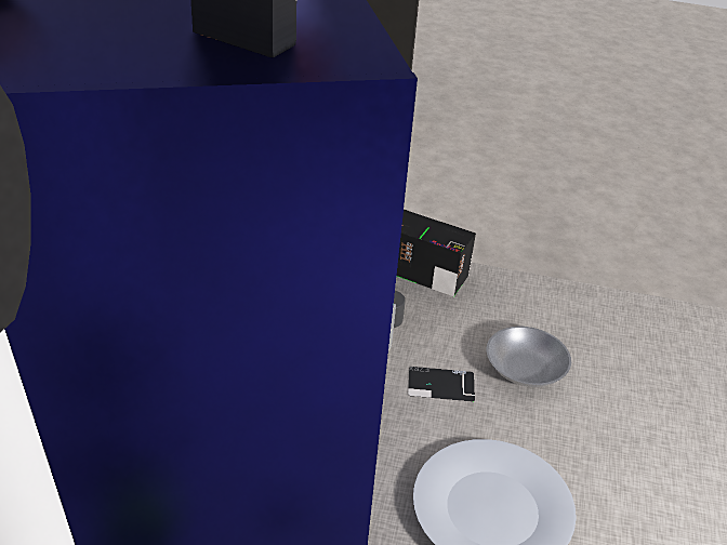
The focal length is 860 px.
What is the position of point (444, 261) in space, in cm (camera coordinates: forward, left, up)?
(123.4, -11.6, 1.6)

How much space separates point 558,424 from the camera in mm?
1072

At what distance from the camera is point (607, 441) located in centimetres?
105.4

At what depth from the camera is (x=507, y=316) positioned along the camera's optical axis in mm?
1234

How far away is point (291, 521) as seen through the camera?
814mm

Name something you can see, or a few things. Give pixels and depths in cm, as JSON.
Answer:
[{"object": "box", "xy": [434, 253], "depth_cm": 123.5}, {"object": "card", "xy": [441, 384], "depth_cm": 111.5}, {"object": "plate", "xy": [492, 496], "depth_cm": 97.3}, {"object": "bowl", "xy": [528, 356], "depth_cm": 116.3}]

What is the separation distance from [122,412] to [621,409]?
0.673 meters

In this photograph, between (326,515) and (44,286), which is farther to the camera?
(326,515)

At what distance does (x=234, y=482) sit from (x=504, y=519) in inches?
13.43

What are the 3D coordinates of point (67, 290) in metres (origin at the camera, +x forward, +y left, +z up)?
(0.597, 0.201, -0.012)

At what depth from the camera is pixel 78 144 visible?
0.533 meters

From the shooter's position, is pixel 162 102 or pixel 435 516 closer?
pixel 162 102

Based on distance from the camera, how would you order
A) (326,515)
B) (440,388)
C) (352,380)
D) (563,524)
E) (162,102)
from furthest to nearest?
(440,388) > (563,524) > (326,515) > (352,380) > (162,102)

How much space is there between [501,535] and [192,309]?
482mm

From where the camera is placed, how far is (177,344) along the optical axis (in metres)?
0.649

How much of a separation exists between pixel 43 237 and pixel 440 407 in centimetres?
63.0

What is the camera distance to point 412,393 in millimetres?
1100

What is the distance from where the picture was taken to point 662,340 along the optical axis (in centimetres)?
121.3
